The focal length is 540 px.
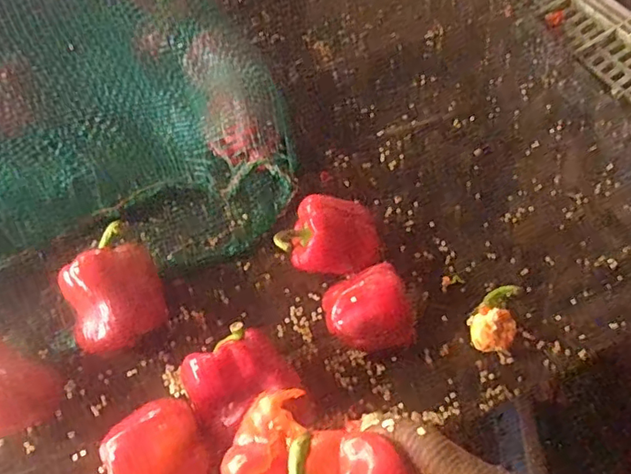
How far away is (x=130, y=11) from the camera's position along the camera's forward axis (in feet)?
1.93

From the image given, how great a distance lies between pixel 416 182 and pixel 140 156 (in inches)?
11.55

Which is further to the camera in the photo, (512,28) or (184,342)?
(512,28)

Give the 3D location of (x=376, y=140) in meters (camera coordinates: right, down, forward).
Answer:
(0.068, -0.109, 0.610)

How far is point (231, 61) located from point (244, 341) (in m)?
0.30

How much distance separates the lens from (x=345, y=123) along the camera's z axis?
62.0 centimetres

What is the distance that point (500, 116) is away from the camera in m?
0.62

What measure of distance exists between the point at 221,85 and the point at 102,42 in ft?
0.46

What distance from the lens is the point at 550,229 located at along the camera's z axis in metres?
0.56

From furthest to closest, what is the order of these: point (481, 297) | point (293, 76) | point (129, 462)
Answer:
point (293, 76), point (481, 297), point (129, 462)

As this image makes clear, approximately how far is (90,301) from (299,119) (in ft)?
0.98

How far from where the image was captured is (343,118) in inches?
24.56

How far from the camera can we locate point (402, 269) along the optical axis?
53.8 cm

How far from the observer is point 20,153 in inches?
21.44

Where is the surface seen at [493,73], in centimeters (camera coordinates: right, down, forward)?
(21.2, -19.4, 64.9)

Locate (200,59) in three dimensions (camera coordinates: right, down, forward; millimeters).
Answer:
(-122, -187, 576)

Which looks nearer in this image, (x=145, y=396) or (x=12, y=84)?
(x=145, y=396)

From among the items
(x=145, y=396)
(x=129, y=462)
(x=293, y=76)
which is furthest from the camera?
(x=293, y=76)

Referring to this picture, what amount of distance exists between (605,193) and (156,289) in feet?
1.54

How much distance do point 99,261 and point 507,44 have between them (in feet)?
1.77

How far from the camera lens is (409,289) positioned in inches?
20.77

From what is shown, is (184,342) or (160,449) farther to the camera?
(184,342)

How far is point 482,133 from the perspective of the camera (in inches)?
24.02
